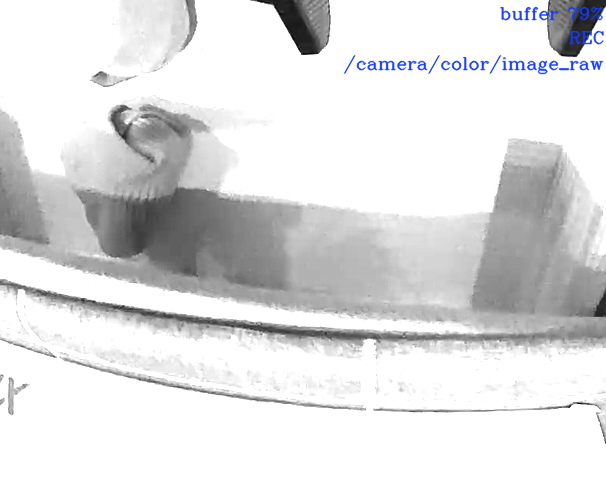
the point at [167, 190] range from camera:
0.275 m
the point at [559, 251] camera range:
0.223 m
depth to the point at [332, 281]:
0.323 m
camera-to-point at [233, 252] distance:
0.326 m
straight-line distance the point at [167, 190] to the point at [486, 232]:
0.190 m
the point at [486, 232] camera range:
0.273 m
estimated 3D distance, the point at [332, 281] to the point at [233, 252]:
0.069 m
